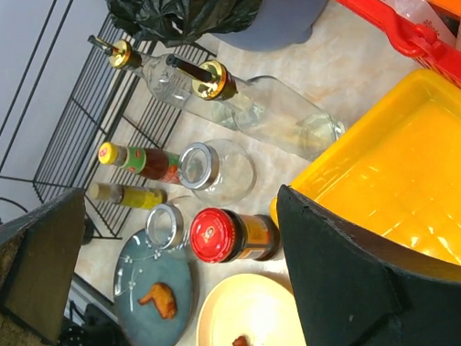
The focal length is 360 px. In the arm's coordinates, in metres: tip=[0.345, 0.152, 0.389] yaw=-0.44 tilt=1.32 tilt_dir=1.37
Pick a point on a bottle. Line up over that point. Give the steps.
Bottle: pixel (153, 164)
Going straight down, the gripper lands at: (400, 247)
Error right in the picture ≈ -0.308 m
Error up in the picture ≈ 0.137 m
Picture right, in the arm's axes = (cos(yaw), sin(yaw)) = (cos(-0.44), sin(-0.44)) = (0.905, -0.426)
Picture up, in the arm's axes = (-sin(yaw), cos(yaw)) = (0.426, 0.905)
Move = error right · picture right + error up · picture up = -0.308 · (0.905, -0.426) + 0.137 · (0.426, 0.905) = (-0.220, 0.255) m
New position = tip + move = (0.345, 0.152) + (-0.220, 0.255) = (0.125, 0.407) m
Length of the move = √((-0.220)² + 0.255²) = 0.337 m
Lined up already (within 0.02 m)? 0.337 ≥ 0.02, so no
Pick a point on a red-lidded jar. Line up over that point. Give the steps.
Red-lidded jar: pixel (224, 235)
Going straight down, the gripper lands at: (400, 247)
Error right in the picture ≈ -0.156 m
Error up in the picture ≈ 0.014 m
Picture right, in the arm's axes = (cos(yaw), sin(yaw)) = (cos(-0.44), sin(-0.44)) = (0.905, -0.426)
Picture up, in the arm's axes = (-sin(yaw), cos(yaw)) = (0.426, 0.905)
Move = error right · picture right + error up · picture up = -0.156 · (0.905, -0.426) + 0.014 · (0.426, 0.905) = (-0.135, 0.079) m
New position = tip + move = (0.345, 0.152) + (-0.135, 0.079) = (0.210, 0.231) m
Length of the move = √((-0.135)² + 0.079²) = 0.156 m
Lined up already (within 0.02 m)? 0.156 ≥ 0.02, so no
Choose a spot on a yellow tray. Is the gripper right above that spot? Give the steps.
Yellow tray: pixel (402, 176)
Going straight down, the gripper lands at: (400, 247)
Error right in the picture ≈ 0.017 m
Error up in the picture ≈ 0.081 m
Picture right, in the arm's axes = (cos(yaw), sin(yaw)) = (cos(-0.44), sin(-0.44)) = (0.905, -0.426)
Picture up, in the arm's axes = (-sin(yaw), cos(yaw)) = (0.426, 0.905)
Move = error right · picture right + error up · picture up = 0.017 · (0.905, -0.426) + 0.081 · (0.426, 0.905) = (0.050, 0.066) m
New position = tip + move = (0.345, 0.152) + (0.050, 0.066) = (0.395, 0.218) m
Length of the move = √(0.050² + 0.066²) = 0.083 m
Lined up (within 0.02 m)? 0.083 ≥ 0.02, so no
